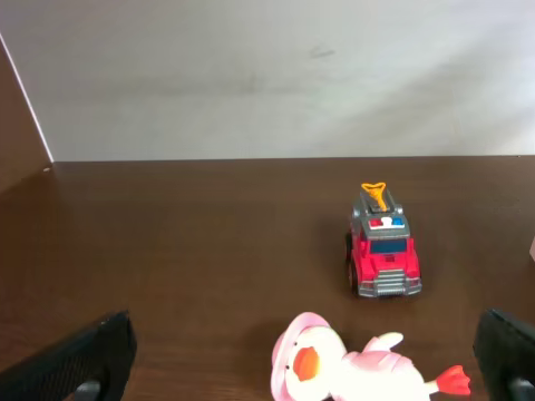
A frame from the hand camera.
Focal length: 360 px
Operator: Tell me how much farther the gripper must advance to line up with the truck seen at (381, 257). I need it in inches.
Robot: 7.9 inches
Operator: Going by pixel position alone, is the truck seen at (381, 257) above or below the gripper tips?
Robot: above
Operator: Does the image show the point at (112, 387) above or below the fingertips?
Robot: below
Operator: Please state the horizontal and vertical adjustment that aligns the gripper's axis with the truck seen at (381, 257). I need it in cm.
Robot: 6.7 centimetres to the right, 11.7 centimetres down
